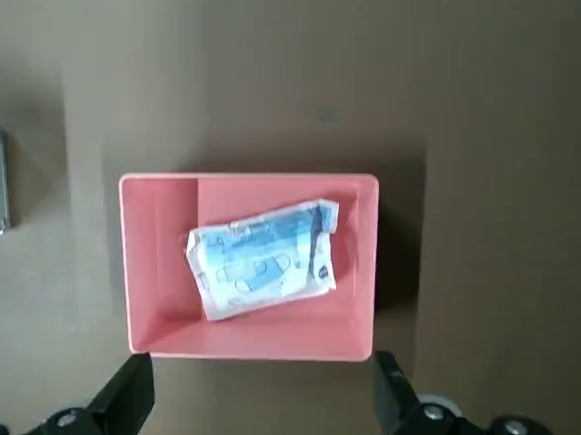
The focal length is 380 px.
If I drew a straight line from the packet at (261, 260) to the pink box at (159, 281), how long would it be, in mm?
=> 165mm
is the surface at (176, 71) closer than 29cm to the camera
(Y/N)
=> N
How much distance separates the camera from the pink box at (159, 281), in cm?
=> 57.9cm
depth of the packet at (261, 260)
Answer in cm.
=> 55.3cm
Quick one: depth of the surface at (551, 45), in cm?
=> 52.8cm
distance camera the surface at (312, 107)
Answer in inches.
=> 21.6in
